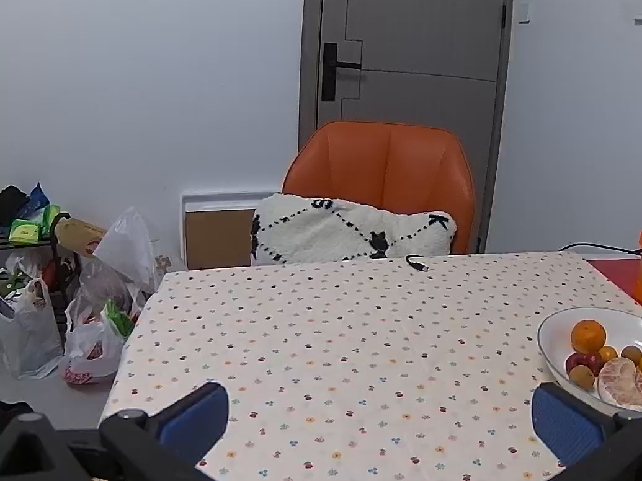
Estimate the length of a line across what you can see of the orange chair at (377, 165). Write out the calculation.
Real size ≈ 45.4 cm
Opposite edges: (307, 141), (476, 200)
Apparent size = √((476 − 307)² + (200 − 141)²) = 179 px
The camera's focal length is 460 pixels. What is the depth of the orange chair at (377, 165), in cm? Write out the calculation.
Distance from the camera = focal length × real size ÷ apparent size = 460 × 45.4 ÷ 179 = 116.7 cm
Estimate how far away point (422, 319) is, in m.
0.582
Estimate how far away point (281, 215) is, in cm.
105.3
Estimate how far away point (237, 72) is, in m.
1.609
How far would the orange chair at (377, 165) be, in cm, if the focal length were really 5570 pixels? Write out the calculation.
Distance from the camera = focal length × real size ÷ apparent size = 5570 × 45.4 ÷ 179 = 1412.7 cm
